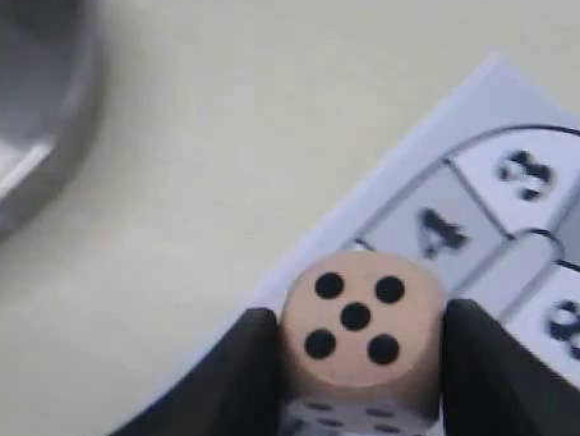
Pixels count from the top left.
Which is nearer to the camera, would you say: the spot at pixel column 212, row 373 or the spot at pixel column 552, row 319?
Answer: spot at pixel column 212, row 373
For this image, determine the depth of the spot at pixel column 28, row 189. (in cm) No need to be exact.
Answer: 25
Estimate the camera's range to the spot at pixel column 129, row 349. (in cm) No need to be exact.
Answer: 26
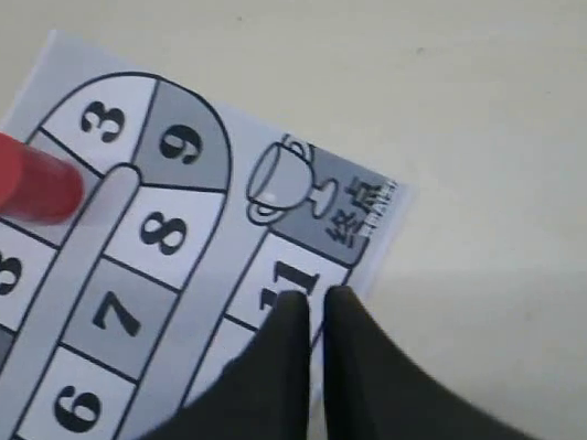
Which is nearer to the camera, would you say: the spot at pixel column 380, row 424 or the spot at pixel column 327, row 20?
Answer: spot at pixel column 380, row 424
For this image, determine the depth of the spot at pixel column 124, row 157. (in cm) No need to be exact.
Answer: 28
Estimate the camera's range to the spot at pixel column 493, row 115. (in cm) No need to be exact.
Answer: 27
